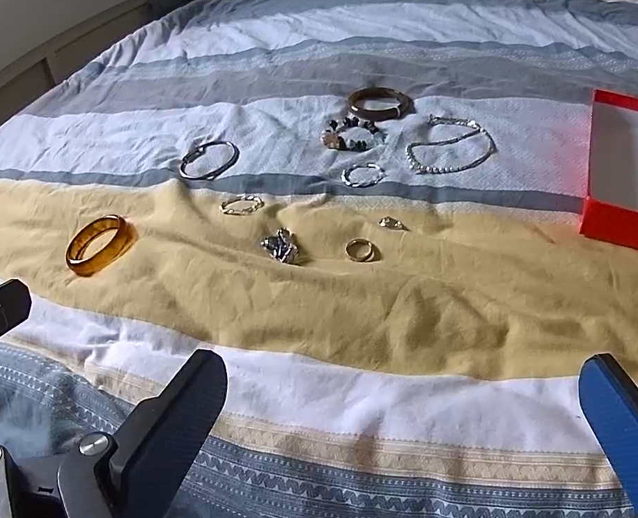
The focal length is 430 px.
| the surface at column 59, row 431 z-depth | 22.6 cm |
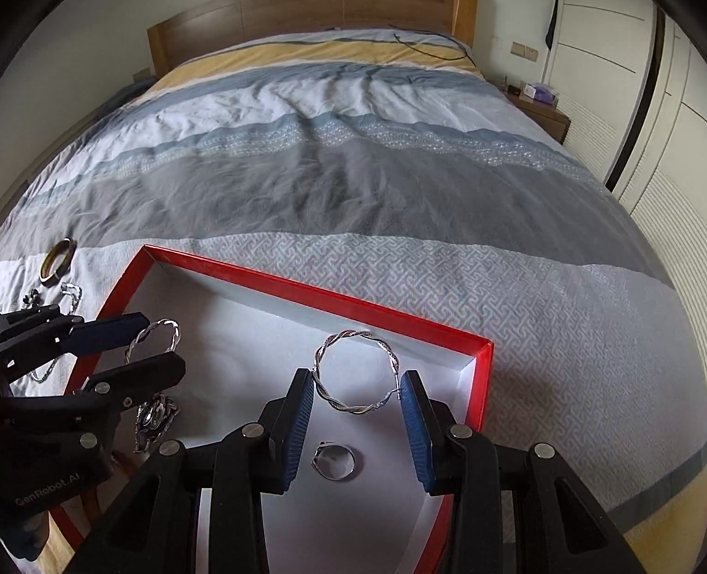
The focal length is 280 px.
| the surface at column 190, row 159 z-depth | 29.8 cm |
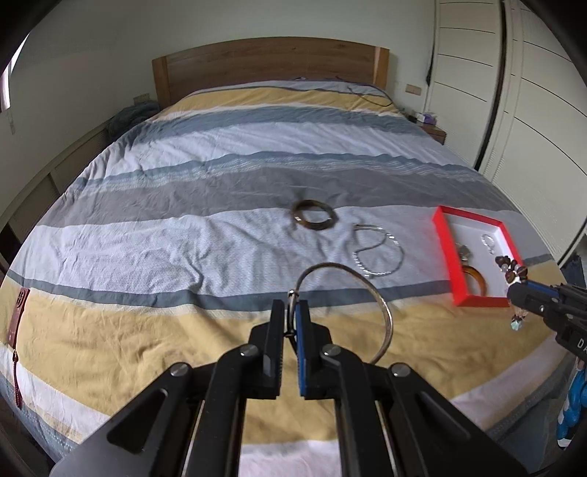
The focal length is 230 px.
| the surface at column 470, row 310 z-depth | 26.1 cm |
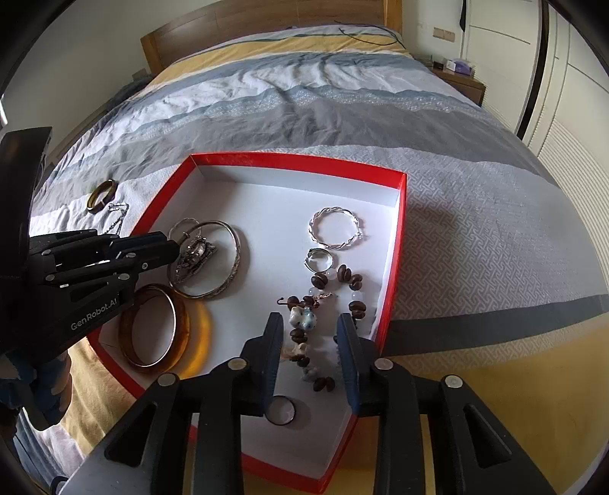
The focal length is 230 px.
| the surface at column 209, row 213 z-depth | 20.3 cm |
